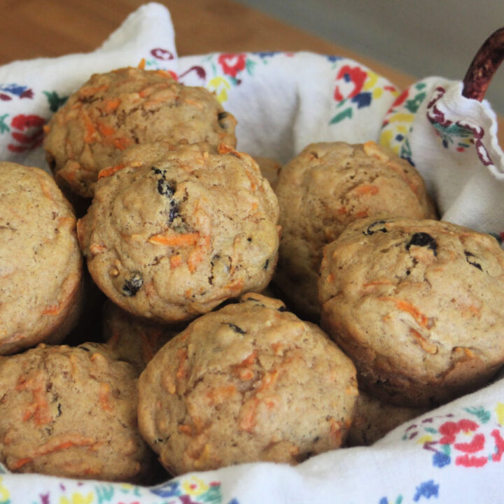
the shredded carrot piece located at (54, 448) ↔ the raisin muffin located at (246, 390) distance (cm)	7
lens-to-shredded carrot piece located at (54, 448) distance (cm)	31
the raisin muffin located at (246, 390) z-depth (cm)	30
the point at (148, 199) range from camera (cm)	32
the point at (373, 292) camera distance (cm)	32
